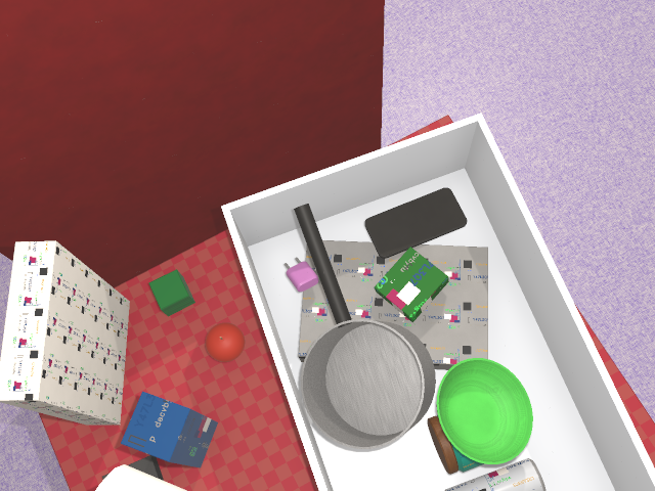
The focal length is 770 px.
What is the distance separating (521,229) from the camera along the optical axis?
1.098 m

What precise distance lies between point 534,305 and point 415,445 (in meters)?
0.277

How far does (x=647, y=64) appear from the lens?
216.4 cm

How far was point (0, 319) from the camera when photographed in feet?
6.673

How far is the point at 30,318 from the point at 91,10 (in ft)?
1.373

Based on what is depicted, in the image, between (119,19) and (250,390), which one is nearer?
(119,19)

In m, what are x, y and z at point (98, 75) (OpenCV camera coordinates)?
(-0.342, -0.255, 1.152)

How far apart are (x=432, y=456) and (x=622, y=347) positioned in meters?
0.982

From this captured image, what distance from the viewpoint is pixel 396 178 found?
3.968 feet

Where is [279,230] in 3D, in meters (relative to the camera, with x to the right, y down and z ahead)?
(-0.076, -0.024, 1.237)

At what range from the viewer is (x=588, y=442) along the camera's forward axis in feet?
3.699

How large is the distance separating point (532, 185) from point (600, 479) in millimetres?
1092

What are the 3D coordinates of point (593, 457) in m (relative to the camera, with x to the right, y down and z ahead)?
(0.386, 0.309, 1.120)

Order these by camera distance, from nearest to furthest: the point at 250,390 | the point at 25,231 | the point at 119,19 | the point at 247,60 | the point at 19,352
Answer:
the point at 19,352 < the point at 119,19 < the point at 250,390 < the point at 247,60 < the point at 25,231

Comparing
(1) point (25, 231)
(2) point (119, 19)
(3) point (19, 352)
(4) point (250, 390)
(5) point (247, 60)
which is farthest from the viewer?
(1) point (25, 231)

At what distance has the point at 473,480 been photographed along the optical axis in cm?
108.4

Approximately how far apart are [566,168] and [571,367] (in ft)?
3.589

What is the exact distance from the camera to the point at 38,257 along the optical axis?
0.941m

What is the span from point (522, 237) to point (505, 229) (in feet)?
0.232

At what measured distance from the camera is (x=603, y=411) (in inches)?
40.70

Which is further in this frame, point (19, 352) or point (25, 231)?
point (25, 231)

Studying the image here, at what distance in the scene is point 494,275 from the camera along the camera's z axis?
121.4cm

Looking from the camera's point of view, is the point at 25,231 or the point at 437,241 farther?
the point at 25,231
